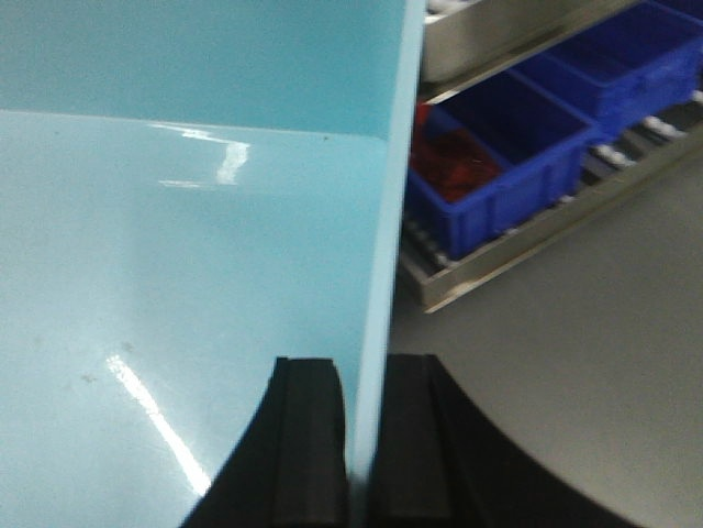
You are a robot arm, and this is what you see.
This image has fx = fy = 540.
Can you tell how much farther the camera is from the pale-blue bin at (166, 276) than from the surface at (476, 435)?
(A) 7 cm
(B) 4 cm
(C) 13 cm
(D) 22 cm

(C)

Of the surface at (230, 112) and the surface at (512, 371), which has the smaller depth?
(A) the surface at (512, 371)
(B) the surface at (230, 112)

(B)

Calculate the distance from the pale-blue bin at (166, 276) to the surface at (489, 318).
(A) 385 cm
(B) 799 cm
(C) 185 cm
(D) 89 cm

(D)

